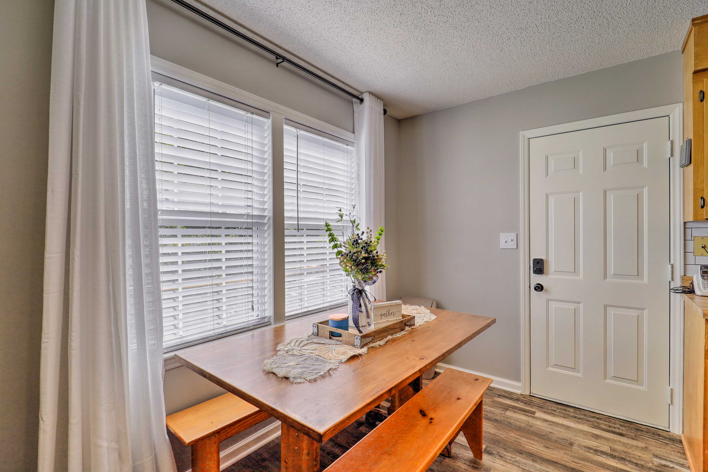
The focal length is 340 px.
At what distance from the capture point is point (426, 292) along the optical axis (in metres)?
3.35

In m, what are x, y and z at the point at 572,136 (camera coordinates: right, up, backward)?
(1.67, 0.76, -2.59)

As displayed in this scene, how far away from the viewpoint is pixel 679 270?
221cm

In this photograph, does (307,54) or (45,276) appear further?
(307,54)

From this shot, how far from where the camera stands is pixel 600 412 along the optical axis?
2.49 metres

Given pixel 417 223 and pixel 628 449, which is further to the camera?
pixel 417 223

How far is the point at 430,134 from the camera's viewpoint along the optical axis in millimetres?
3324

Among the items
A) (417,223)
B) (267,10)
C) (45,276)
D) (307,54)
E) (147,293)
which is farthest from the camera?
(417,223)

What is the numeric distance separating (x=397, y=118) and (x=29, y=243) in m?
3.04

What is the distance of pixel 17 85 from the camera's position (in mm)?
1317

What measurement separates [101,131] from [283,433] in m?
1.35

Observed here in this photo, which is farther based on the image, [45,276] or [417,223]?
[417,223]

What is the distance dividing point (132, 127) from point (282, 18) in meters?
1.03

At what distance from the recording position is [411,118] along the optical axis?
3469mm

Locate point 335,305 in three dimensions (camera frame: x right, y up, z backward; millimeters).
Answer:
(-154, -571, -2820)

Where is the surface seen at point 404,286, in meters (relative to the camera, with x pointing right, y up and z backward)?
(0.53, -0.52, -3.54)

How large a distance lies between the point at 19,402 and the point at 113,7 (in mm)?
1599

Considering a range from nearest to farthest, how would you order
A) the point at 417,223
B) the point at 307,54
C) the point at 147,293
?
the point at 147,293 → the point at 307,54 → the point at 417,223

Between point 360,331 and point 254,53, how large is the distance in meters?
1.82

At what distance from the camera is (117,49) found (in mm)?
1423

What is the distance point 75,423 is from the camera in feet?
4.15

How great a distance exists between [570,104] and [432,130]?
114 cm

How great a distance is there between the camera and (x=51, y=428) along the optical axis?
123cm
